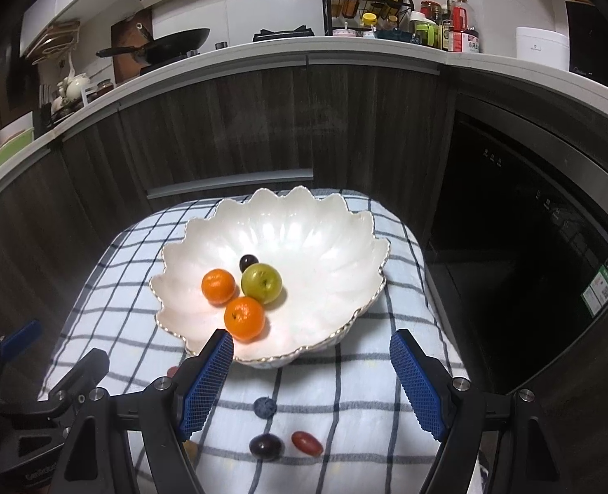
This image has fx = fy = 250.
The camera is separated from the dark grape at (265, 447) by 160 mm.
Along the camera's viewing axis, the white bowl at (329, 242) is 360 mm out.
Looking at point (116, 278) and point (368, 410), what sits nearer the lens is point (368, 410).
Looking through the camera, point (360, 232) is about 324 mm away.
